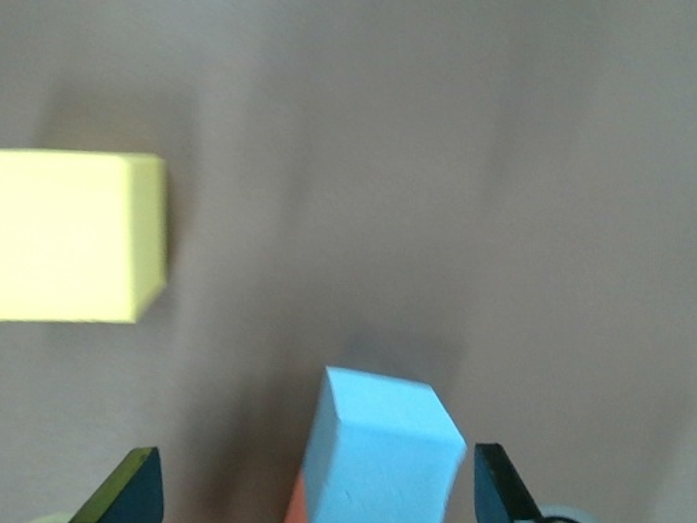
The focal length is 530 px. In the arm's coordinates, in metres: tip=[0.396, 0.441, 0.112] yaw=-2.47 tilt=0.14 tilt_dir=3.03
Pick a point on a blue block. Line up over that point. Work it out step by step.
Blue block: pixel (384, 453)
Where the gripper would land: (308, 329)
Offset right in the image ~ 0.030 m
Offset up in the image ~ -0.035 m
Image right, in the arm's axes = (cos(yaw), sin(yaw)) = (cos(-2.47), sin(-2.47)) = (-0.783, -0.622)
Image up, in the arm's axes = (-sin(yaw), cos(yaw)) = (0.622, -0.783)
Move = offset right * image right + offset up * image up = 0.030 * (-0.783, -0.622) + (-0.035) * (0.622, -0.783) = (-0.045, 0.009) m
New position = tip + move = (0.396, 0.441) + (-0.045, 0.009) = (0.351, 0.450) m
Distance to move = sqrt((-0.045)**2 + 0.009**2) = 0.046 m
Already lined up (within 0.02 m)? 0.046 >= 0.02, so no
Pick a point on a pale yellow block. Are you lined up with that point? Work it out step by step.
Pale yellow block: pixel (58, 229)
Where the gripper would land: (308, 329)
Offset right in the image ~ -0.093 m
Offset up in the image ~ 0.063 m
Image right, in the arm's axes = (cos(yaw), sin(yaw)) = (cos(-2.47), sin(-2.47)) = (-0.783, -0.622)
Image up, in the arm's axes = (-sin(yaw), cos(yaw)) = (0.622, -0.783)
Move = offset right * image right + offset up * image up = -0.093 * (-0.783, -0.622) + 0.063 * (0.622, -0.783) = (0.112, 0.009) m
New position = tip + move = (0.396, 0.441) + (0.112, 0.009) = (0.508, 0.450) m
Distance to move = sqrt(0.112**2 + 0.009**2) = 0.112 m
Lined up (within 0.02 m)? 0.112 >= 0.02, so no
